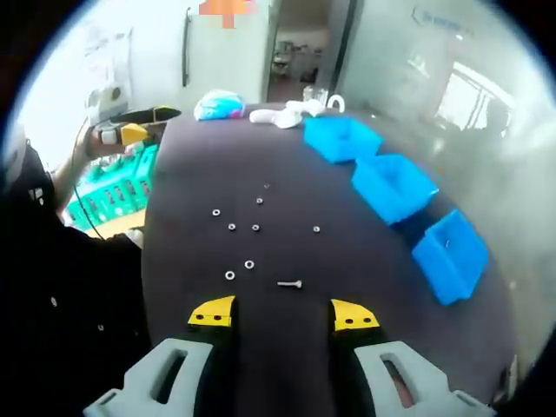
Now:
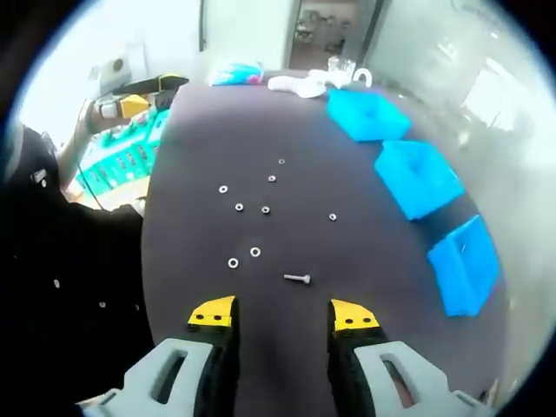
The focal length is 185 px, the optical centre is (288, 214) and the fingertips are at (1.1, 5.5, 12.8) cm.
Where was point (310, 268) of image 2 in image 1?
[301, 275]
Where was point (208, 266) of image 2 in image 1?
[207, 279]
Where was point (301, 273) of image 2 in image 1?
[293, 279]
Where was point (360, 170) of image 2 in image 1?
[338, 188]
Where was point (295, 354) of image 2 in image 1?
[296, 355]
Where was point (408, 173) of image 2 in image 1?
[384, 183]
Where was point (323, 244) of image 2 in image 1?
[311, 253]
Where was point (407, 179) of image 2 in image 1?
[382, 188]
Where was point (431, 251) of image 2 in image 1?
[414, 249]
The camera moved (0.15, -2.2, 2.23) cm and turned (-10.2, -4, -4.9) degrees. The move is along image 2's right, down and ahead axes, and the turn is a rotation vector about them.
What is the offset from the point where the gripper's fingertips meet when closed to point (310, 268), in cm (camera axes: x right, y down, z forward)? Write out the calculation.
Match in image 1: (301, 275)
Lens distortion: small
Without the rotation = (301, 275) rotated by (10.2, 4, 4.9) degrees = (310, 242)
Disparity in y = 242 - 268 = -26 px
Pixels from centre = 242 - 214 = 28 px
Depth = (focal length * move down - pixels from centre * move ahead) / disparity = (185 * (-2.2) - 28 * 2.23) / (-26) = (-407 - 62.44) / (-26) = -469.44 / (-26) = 18.1 cm
Right of the camera ~ 2.2 cm
Down from the camera ~ 5.5 cm
From the fingertips = (right, down, depth) - fingertips = (2.2, 5.5, 18.1) - (1.1, 5.5, 12.8) = (1.1, 0.0, 5.3) cm
If I closed now, would that point be between the fingertips? no
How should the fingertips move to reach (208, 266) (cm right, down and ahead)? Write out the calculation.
Match in image 1: (207, 279)
Lens distortion: significant, but it mostly cancels in the depth
Without the rotation = (207, 279) rotated by (10.2, 4, 4.9) degrees = (221, 237)
Disparity in y = 237 - 266 = -29 px
Pixels from centre = 237 - 214 = 23 px
Depth = (focal length * move down - pixels from centre * move ahead) / disparity = (185 * (-2.2) - 23 * 2.23) / (-29) = (-407 - 51.29) / (-29) = -458.29 / (-29) = 15.8 cm
Right of the camera ~ -7.5 cm
Down from the camera ~ 4.9 cm
From the fingertips = (right, down, depth) - fingertips = (-7.5, 4.9, 15.8) - (1.1, 5.5, 12.8) = (-8.6, -0.6, 3.0) cm
If I closed now, would that point be between the fingertips? no
